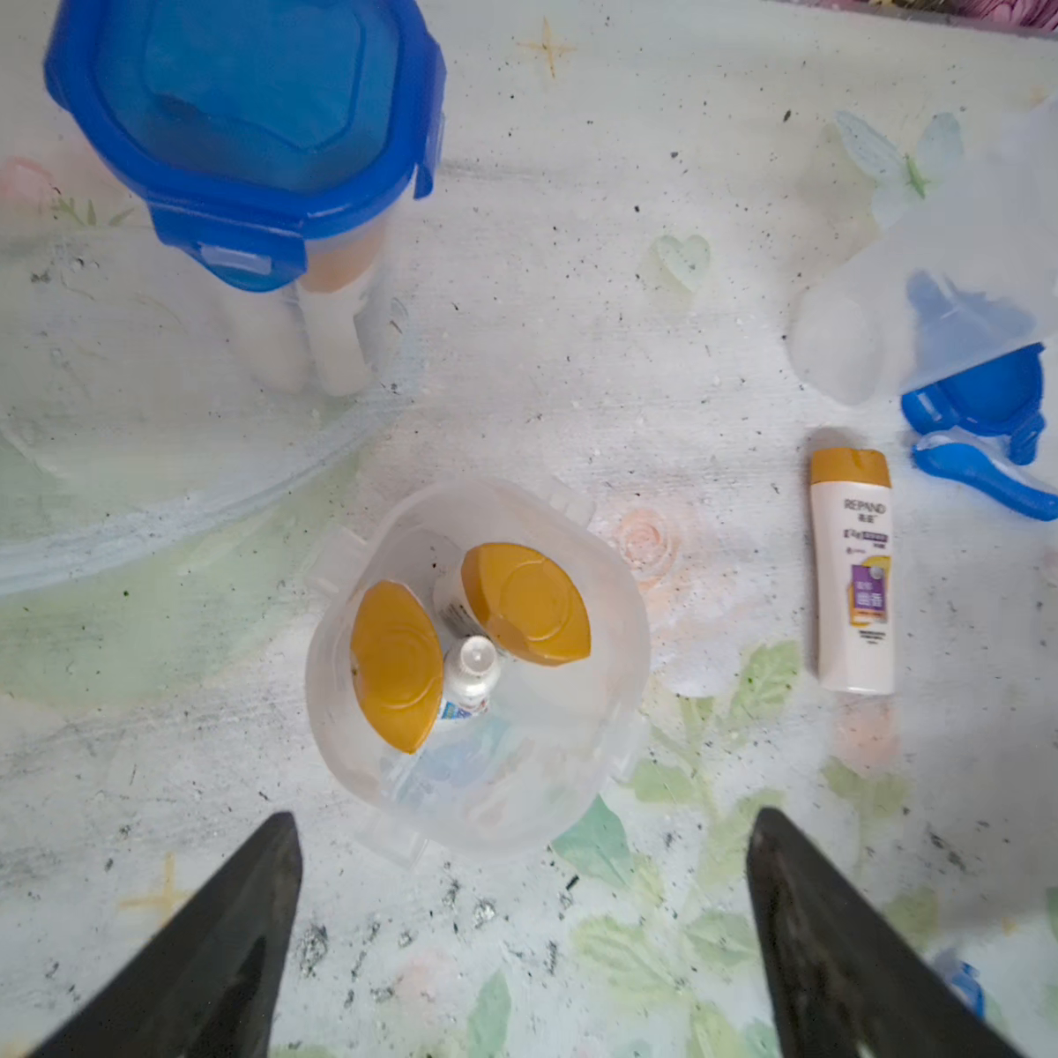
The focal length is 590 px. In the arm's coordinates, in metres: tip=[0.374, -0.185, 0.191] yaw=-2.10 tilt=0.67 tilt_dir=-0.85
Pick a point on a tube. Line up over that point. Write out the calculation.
Tube: at (472, 670)
Where the gripper would land: (436, 697)
Error right in the picture ≈ 0.001 m
Error up in the picture ≈ 0.019 m
Picture right, in the arm's axes = (cos(yaw), sin(yaw)) = (cos(-2.10), sin(-2.10)) = (-0.505, -0.863)
Picture up, in the arm's axes = (-sin(yaw), cos(yaw)) = (0.863, -0.505)
Move = error right * picture right + error up * picture up = 0.001 * (-0.505, -0.863) + 0.019 * (0.863, -0.505) = (0.016, -0.010) m
Goal = tip + move = (0.374, -0.185) + (0.016, -0.010) = (0.390, -0.195) m
Distance to move = sqrt(0.016^2 + (-0.010)^2) = 0.019 m
Already lined up (within 0.02 m)? 0.019 < 0.02, so yes
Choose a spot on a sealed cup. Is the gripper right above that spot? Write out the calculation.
Sealed cup: at (254, 136)
Where the gripper would land: (436, 697)
Error right in the picture ≈ -0.056 m
Error up in the picture ≈ 0.137 m
Picture right, in the arm's axes = (cos(yaw), sin(yaw)) = (cos(-2.10), sin(-2.10)) = (-0.505, -0.863)
Picture up, in the arm's axes = (-sin(yaw), cos(yaw)) = (0.863, -0.505)
Move = error right * picture right + error up * picture up = -0.056 * (-0.505, -0.863) + 0.137 * (0.863, -0.505) = (0.147, -0.021) m
Goal = tip + move = (0.374, -0.185) + (0.147, -0.021) = (0.521, -0.206) m
Distance to move = sqrt(0.147^2 + (-0.021)^2) = 0.148 m
Lined up (within 0.02 m)? 0.148 >= 0.02, so no
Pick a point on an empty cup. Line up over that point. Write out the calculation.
Empty cup: at (987, 249)
Where the gripper would land: (436, 697)
Error right in the picture ≈ 0.200 m
Error up in the picture ≈ 0.165 m
Picture right, in the arm's axes = (cos(yaw), sin(yaw)) = (cos(-2.10), sin(-2.10)) = (-0.505, -0.863)
Picture up, in the arm's axes = (-sin(yaw), cos(yaw)) = (0.863, -0.505)
Move = error right * picture right + error up * picture up = 0.200 * (-0.505, -0.863) + 0.165 * (0.863, -0.505) = (0.041, -0.256) m
Goal = tip + move = (0.374, -0.185) + (0.041, -0.256) = (0.415, -0.441) m
Distance to move = sqrt(0.041^2 + (-0.256)^2) = 0.259 m
Already lined up (within 0.02 m)? 0.259 >= 0.02, so no
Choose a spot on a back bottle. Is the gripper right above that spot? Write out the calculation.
Back bottle: at (853, 572)
Where the gripper would land: (436, 697)
Error right in the picture ≈ 0.206 m
Error up in the picture ≈ 0.053 m
Picture right, in the arm's axes = (cos(yaw), sin(yaw)) = (cos(-2.10), sin(-2.10)) = (-0.505, -0.863)
Picture up, in the arm's axes = (-sin(yaw), cos(yaw)) = (0.863, -0.505)
Move = error right * picture right + error up * picture up = 0.206 * (-0.505, -0.863) + 0.053 * (0.863, -0.505) = (-0.058, -0.205) m
Goal = tip + move = (0.374, -0.185) + (-0.058, -0.205) = (0.316, -0.390) m
Distance to move = sqrt((-0.058)^2 + (-0.205)^2) = 0.213 m
Lined up (within 0.02 m)? 0.213 >= 0.02, so no
